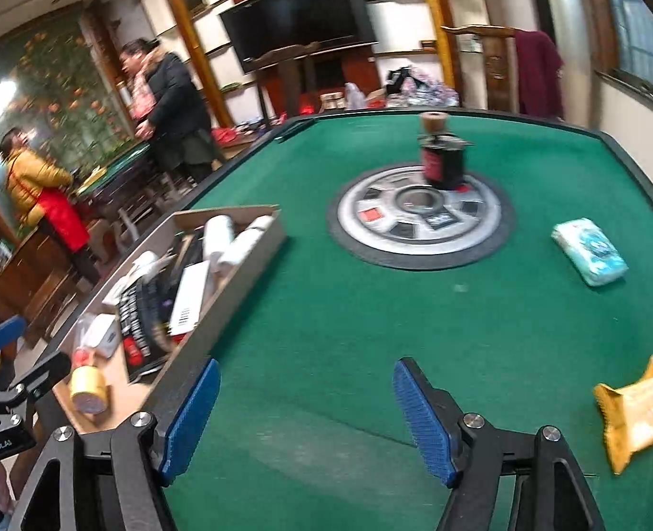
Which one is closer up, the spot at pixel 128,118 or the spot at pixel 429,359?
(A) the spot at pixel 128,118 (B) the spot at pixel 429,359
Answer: B
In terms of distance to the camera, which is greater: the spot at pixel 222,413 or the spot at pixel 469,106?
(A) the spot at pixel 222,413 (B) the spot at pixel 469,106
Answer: B
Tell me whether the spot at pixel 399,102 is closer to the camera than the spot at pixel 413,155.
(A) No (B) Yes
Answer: A
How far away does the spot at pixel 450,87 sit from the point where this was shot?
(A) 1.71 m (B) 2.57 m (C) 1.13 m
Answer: A
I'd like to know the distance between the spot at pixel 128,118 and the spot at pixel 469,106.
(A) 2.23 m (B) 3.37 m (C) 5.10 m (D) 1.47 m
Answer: B
